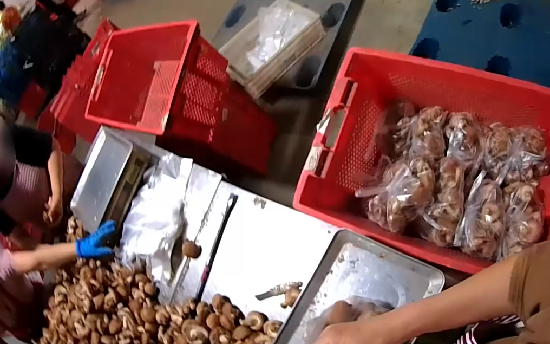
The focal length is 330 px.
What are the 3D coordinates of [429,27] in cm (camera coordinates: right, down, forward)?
(86.5, -82.9, 162.8)

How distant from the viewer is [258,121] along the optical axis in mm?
1815

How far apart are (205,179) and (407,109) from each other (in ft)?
2.06

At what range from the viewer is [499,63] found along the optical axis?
136.0cm

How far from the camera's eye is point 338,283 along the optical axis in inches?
24.82

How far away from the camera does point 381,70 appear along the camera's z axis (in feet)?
2.58

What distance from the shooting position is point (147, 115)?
1.58 metres

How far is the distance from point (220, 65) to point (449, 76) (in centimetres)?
94.2

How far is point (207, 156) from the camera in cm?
142.0

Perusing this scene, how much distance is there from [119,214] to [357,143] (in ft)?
2.62

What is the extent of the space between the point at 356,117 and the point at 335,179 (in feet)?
0.53

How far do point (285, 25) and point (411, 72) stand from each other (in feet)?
4.49

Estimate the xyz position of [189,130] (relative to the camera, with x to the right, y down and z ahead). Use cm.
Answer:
(-32.4, -14.5, 121.1)

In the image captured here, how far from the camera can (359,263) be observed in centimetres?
62.1

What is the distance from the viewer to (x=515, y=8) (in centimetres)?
141.5

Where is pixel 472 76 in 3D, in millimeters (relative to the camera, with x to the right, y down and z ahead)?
(442, -209, 631)

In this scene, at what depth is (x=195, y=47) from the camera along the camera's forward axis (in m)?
1.12

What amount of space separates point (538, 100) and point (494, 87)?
11.9cm
